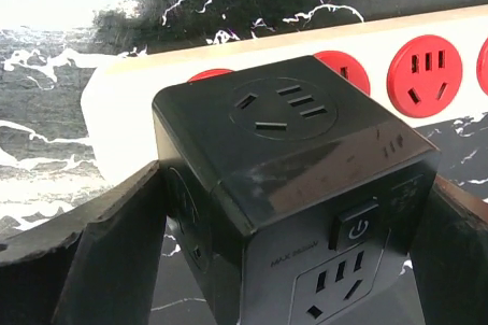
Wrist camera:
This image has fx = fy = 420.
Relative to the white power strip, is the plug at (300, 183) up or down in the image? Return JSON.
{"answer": "down"}
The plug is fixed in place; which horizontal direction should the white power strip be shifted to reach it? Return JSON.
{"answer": "right"}
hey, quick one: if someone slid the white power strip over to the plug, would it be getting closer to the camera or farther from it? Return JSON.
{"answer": "closer"}
